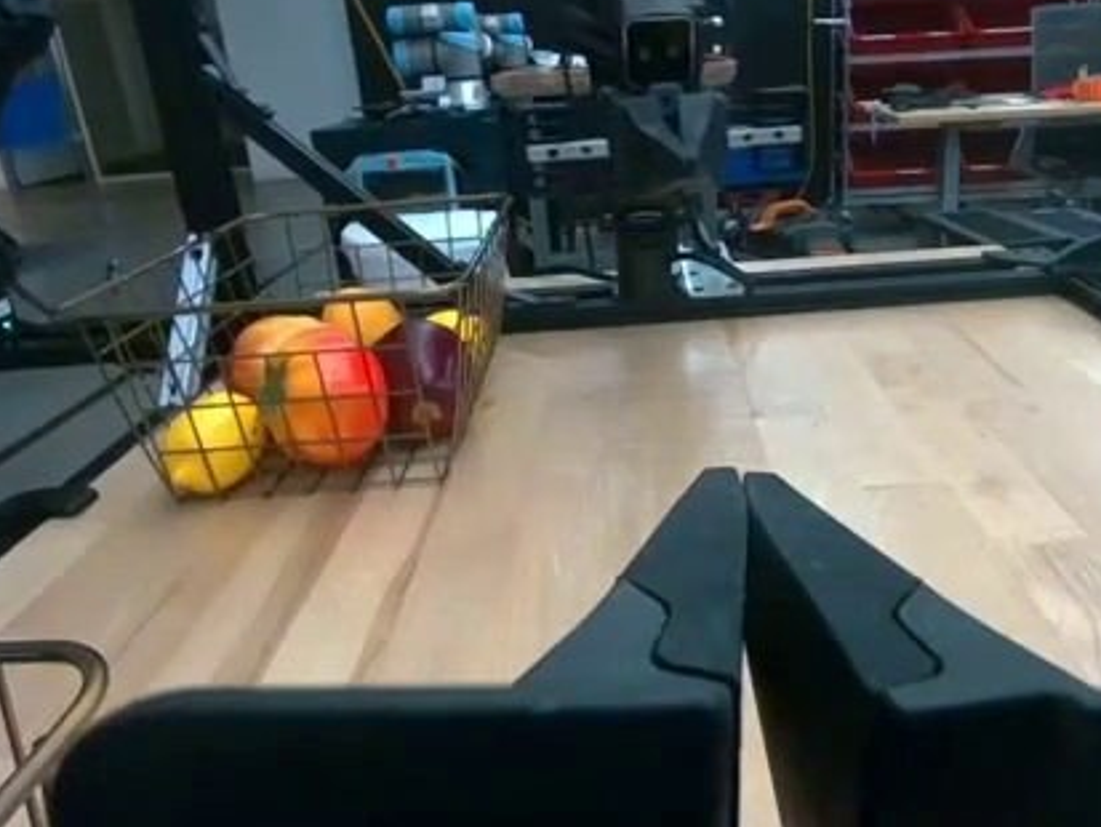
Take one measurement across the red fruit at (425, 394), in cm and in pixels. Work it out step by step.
Physical size: about 8.0 cm
Endpoints: (417, 320), (431, 442)
Apparent size = sqrt((431 - 417)^2 + (442 - 320)^2) = 123 px
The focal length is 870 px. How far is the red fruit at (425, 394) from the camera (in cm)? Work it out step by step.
Depth = focal length * physical size / apparent size = 870 * 8.0 / 123 = 56.6 cm
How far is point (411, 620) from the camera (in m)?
0.386
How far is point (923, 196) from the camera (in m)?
3.794
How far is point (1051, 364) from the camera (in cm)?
62.2
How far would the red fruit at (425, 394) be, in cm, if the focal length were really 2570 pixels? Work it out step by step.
Depth = focal length * physical size / apparent size = 2570 * 8.0 / 123 = 167.2 cm
